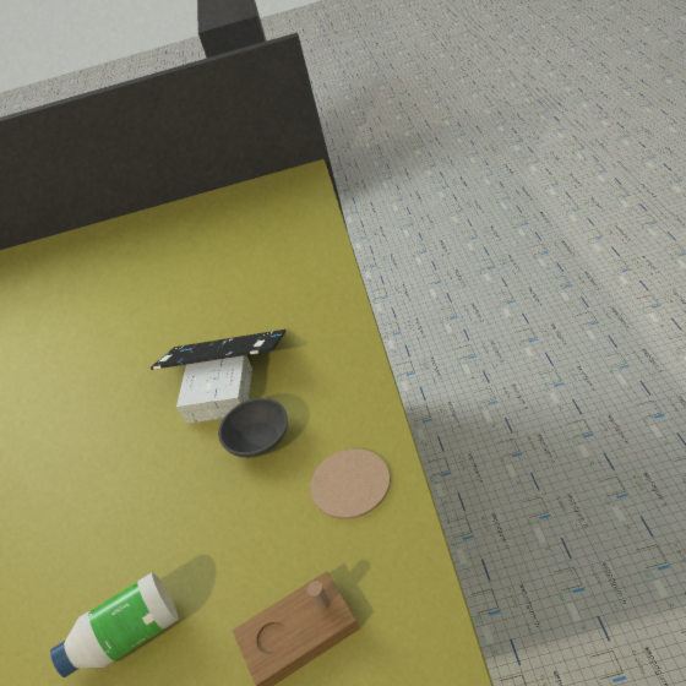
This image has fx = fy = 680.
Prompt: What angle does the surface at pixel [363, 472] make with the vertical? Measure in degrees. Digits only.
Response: 90

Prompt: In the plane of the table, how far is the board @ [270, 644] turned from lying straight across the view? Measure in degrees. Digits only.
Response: 29

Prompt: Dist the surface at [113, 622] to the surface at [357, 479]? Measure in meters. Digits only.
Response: 0.280

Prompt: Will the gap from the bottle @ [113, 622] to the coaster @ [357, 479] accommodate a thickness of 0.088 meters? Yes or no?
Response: Yes

